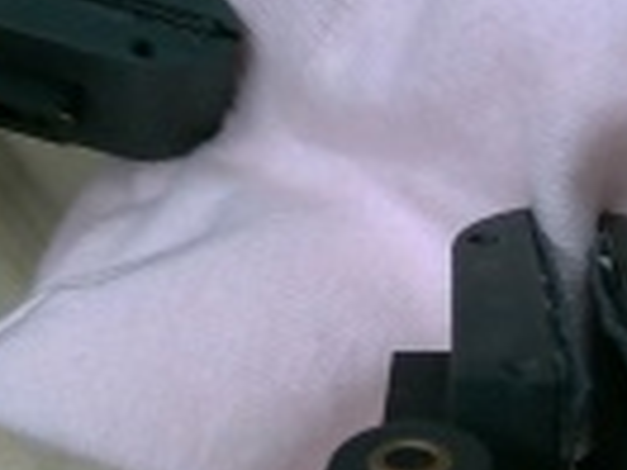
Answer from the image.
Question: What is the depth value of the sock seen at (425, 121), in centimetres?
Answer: 9.9

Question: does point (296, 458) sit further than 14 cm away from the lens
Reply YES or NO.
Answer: NO

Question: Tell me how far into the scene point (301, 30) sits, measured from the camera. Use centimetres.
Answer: 11.4

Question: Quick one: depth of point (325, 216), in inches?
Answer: 4.2

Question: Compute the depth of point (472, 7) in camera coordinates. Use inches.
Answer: 3.7

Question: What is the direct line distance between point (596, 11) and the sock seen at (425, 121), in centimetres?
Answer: 2.1

